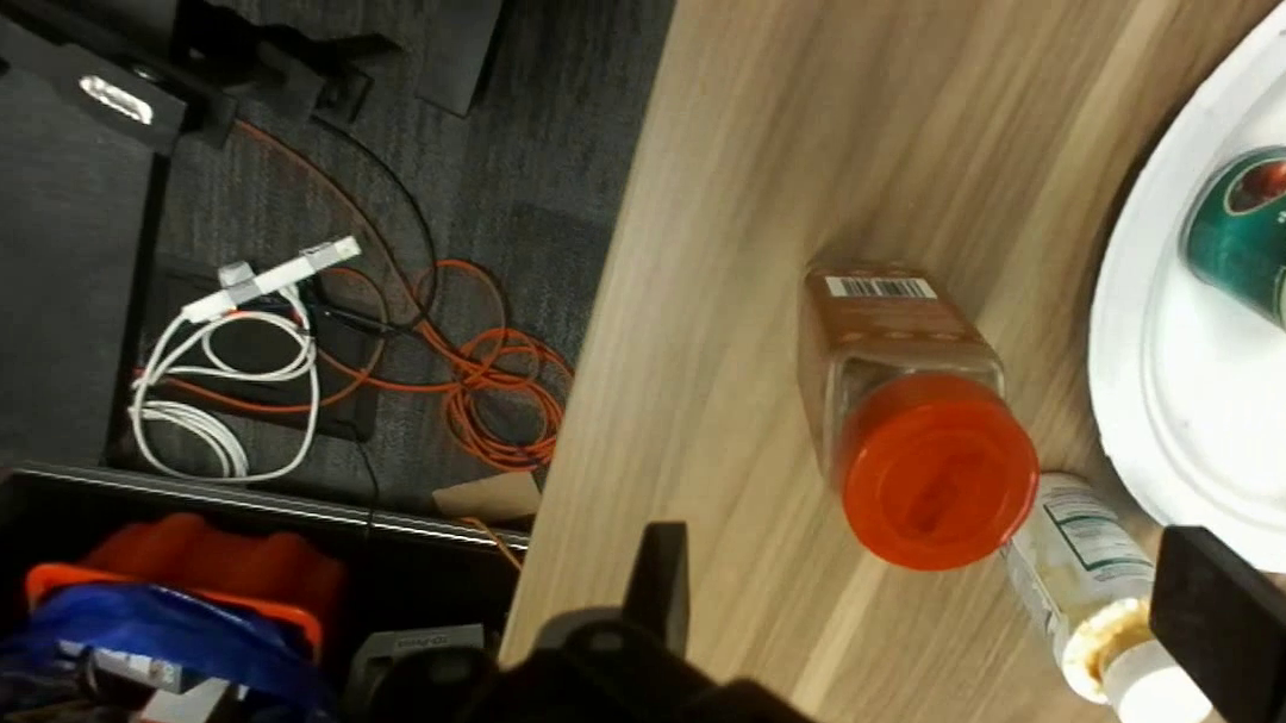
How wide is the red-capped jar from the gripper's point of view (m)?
0.049 meters.
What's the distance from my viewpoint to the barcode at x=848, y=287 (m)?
0.248 meters.
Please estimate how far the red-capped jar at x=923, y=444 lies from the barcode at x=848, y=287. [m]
0.077 meters.
